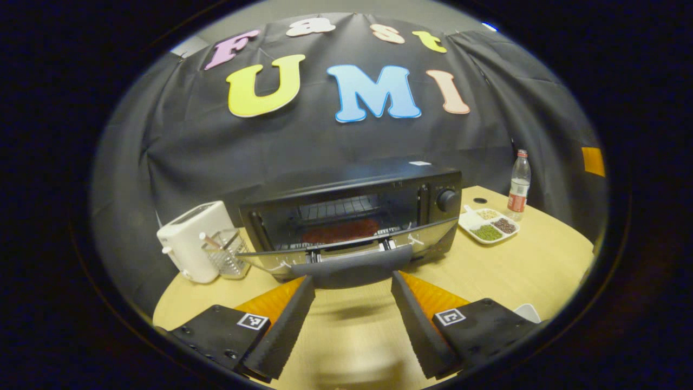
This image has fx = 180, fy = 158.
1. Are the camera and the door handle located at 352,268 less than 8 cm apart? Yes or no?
no
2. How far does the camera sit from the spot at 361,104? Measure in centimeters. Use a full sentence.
The spot at 361,104 lies at roughly 58.4 cm from the camera.
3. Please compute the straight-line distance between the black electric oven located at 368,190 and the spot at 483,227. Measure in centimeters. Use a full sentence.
The Euclidean distance from the black electric oven located at 368,190 to the spot at 483,227 measures 36.2 cm.
